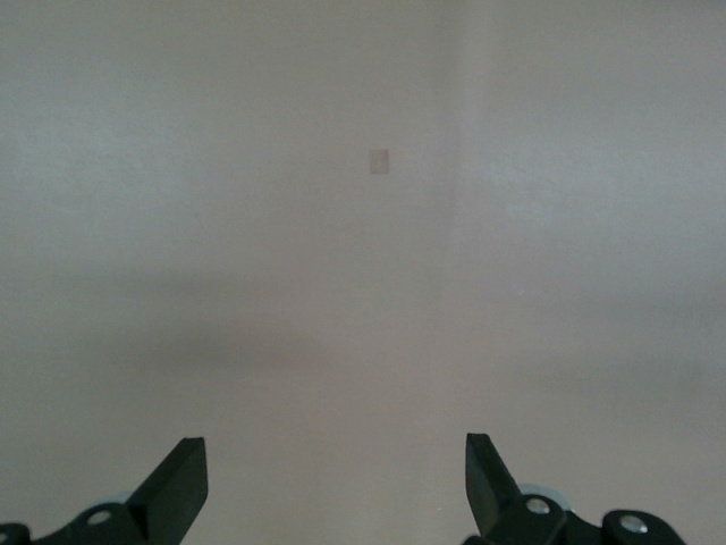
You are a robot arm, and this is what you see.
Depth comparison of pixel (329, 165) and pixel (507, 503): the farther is pixel (329, 165).
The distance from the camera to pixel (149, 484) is 11.8cm.
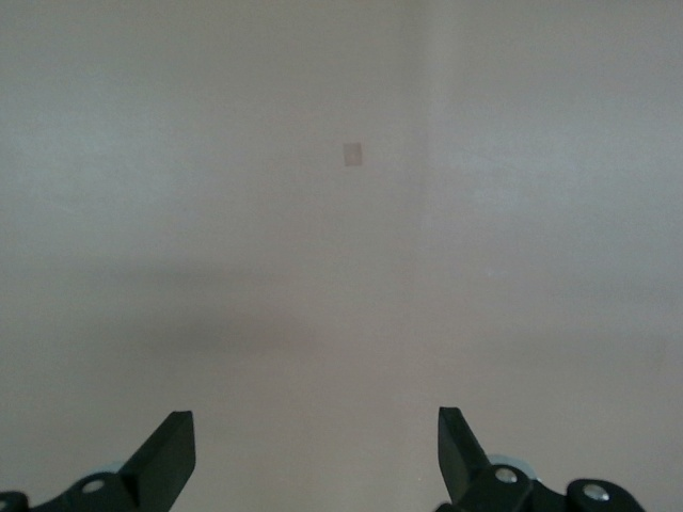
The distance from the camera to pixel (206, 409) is 58.7cm.
